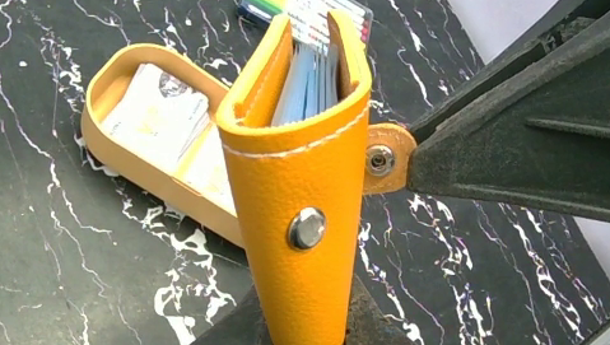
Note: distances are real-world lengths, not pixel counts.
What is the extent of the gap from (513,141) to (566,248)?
577 millimetres

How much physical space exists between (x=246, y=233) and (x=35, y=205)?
1.135 ft

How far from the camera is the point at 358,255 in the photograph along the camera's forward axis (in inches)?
19.48

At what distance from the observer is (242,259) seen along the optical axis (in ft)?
1.430

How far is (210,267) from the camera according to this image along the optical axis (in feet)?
1.375

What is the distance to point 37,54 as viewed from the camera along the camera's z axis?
43.5cm

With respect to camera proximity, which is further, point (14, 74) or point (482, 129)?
point (14, 74)

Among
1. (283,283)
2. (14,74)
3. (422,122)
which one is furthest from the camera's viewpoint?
(14,74)

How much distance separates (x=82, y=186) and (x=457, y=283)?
35.7cm

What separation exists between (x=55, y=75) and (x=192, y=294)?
19.9cm

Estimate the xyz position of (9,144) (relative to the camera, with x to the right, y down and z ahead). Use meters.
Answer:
(-0.206, -0.019, 0.390)

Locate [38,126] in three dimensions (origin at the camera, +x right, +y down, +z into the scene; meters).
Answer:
(-0.193, -0.033, 0.408)

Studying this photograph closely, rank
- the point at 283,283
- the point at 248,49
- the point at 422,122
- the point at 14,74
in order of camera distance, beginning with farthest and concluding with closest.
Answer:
the point at 248,49 → the point at 14,74 → the point at 422,122 → the point at 283,283

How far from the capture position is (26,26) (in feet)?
1.448

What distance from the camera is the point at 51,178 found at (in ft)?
1.289

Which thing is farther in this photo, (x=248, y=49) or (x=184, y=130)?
(x=248, y=49)

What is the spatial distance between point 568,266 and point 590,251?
0.060 meters

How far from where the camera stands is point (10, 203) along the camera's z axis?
372 millimetres

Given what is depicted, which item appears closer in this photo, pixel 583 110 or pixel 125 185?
pixel 583 110

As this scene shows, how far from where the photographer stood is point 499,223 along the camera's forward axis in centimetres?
61.5

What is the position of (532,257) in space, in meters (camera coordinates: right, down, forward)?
(0.261, 0.098, 0.614)

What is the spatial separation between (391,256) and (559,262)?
255mm

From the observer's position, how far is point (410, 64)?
0.668 m
